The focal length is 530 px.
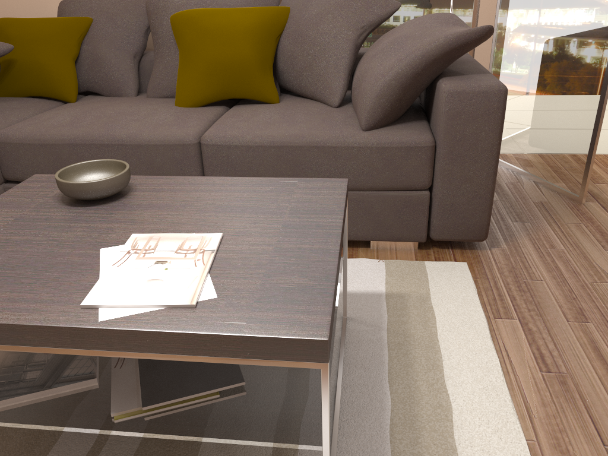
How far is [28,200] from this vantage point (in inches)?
64.7

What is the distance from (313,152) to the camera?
7.43 feet

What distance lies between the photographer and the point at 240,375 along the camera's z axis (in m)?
1.29

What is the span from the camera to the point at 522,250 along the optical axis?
242cm

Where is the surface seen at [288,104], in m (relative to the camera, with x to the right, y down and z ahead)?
(-0.08, -0.63, 2.68)

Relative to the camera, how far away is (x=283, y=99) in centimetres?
285

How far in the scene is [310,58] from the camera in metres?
2.63

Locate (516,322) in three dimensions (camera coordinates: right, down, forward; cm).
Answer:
(78, 35, 193)

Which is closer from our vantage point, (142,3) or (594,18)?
(594,18)

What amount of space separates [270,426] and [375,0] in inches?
83.2

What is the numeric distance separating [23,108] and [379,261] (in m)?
2.07

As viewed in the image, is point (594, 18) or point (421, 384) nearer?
point (421, 384)

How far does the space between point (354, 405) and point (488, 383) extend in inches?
16.9

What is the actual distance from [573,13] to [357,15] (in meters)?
1.15

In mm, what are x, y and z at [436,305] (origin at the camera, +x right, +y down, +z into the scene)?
(509, 299, 2029)

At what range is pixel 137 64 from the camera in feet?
10.3

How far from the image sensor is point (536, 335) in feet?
6.10

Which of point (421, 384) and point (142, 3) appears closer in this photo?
point (421, 384)

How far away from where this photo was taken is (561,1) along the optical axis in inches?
110

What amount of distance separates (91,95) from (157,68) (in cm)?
54

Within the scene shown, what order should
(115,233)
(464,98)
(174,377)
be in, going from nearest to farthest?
(174,377) → (115,233) → (464,98)

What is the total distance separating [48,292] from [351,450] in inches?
34.4

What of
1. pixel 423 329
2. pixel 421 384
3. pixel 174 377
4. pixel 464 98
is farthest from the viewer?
pixel 464 98
